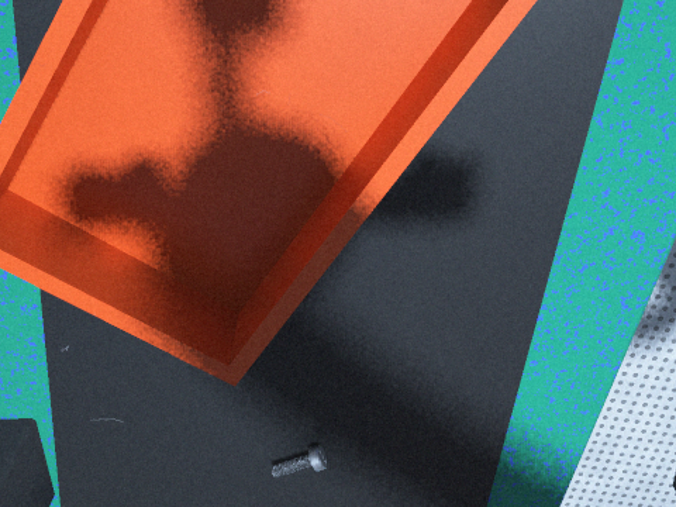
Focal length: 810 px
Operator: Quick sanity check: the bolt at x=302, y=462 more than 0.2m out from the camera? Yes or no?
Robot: yes
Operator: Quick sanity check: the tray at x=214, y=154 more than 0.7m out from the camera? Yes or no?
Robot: no
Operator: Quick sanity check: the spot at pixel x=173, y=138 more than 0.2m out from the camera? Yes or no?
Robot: yes
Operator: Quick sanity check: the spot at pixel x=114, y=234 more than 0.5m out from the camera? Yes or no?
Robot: no
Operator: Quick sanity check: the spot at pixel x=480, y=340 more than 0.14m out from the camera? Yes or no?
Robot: yes
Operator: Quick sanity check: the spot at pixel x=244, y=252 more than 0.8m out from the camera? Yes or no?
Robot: no
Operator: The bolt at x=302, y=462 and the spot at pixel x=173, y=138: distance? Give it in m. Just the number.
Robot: 0.16
